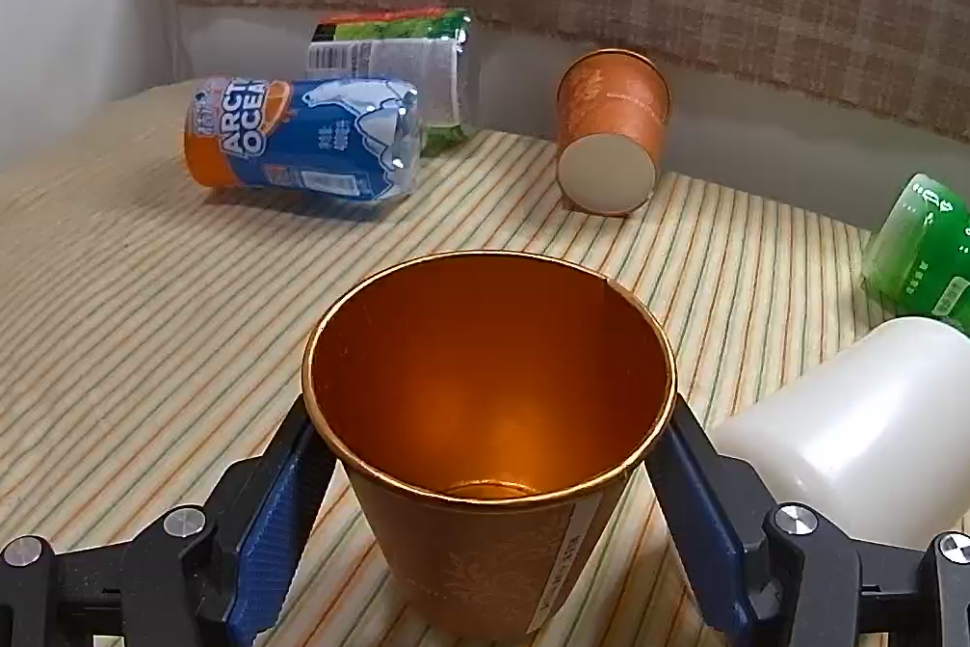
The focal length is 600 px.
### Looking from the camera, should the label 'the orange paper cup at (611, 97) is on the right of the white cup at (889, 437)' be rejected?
yes

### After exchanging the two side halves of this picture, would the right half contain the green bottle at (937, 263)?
no

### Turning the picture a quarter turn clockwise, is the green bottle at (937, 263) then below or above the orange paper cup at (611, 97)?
below

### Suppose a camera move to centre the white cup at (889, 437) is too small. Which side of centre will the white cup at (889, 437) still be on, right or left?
right

